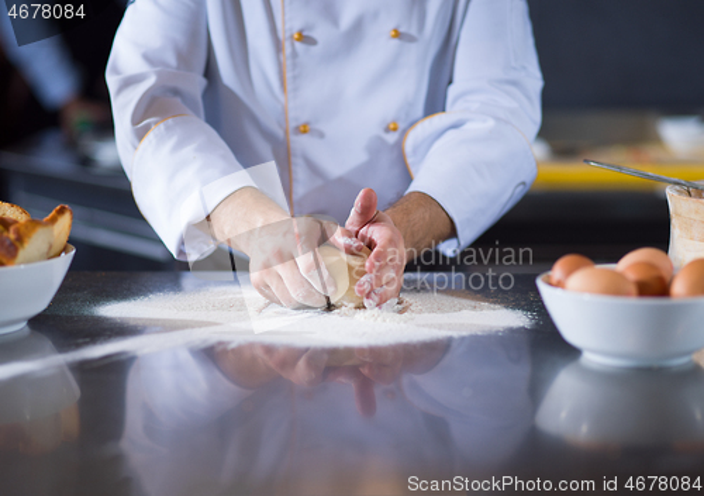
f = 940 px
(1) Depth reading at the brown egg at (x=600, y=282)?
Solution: Roughly 74.9 cm
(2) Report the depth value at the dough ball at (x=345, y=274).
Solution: Roughly 94.9 cm
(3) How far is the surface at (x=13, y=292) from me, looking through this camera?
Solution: Roughly 85.7 cm
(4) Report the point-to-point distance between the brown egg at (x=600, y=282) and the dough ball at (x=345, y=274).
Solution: Roughly 28.5 cm
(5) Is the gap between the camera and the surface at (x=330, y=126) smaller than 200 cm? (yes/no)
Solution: Yes
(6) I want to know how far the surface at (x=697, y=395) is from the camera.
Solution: Roughly 73.6 cm
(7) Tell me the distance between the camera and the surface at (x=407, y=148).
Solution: Roughly 127.3 cm
